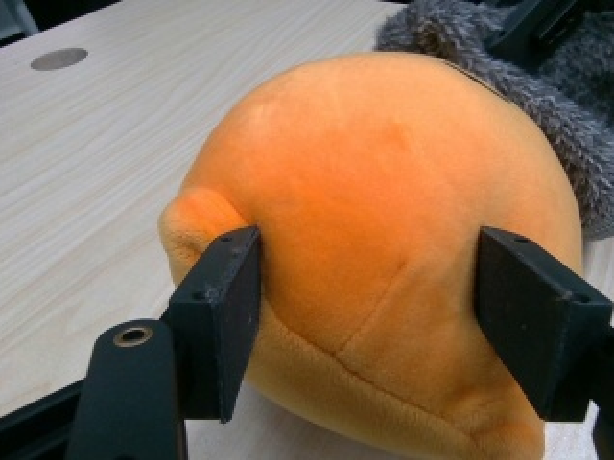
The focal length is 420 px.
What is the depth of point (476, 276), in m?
0.091
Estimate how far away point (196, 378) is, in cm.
6.7
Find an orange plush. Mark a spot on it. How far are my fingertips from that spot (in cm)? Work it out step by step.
Where the fingertips would meet: pixel (367, 257), depth ≈ 11.4 cm
Orange plush: pixel (377, 238), depth ≈ 8.7 cm
Forward = object depth - fingertip depth = 8.7 - 11.4 = -2.7 cm
Right of the fingertips ≈ 0.0 cm
Down from the fingertips ≈ -0.6 cm
Straight-line distance = sqrt(forward^2 + right^2 + down^2) = sqrt((-2.7)^2 + 0.0^2 + (-0.6)^2) = 2.8 cm
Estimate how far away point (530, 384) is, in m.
0.072
